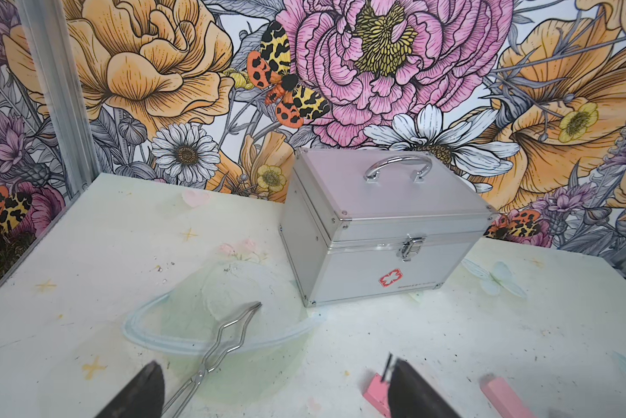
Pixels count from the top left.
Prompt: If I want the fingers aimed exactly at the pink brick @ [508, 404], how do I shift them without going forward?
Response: 11.3in to the right; 10.6in down

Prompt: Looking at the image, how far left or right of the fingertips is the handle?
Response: 8.2in to the right

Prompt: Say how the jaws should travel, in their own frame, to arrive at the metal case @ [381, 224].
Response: 5.0in to the right; 3.1in down; 9.6in forward

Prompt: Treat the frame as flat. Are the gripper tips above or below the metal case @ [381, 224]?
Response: below

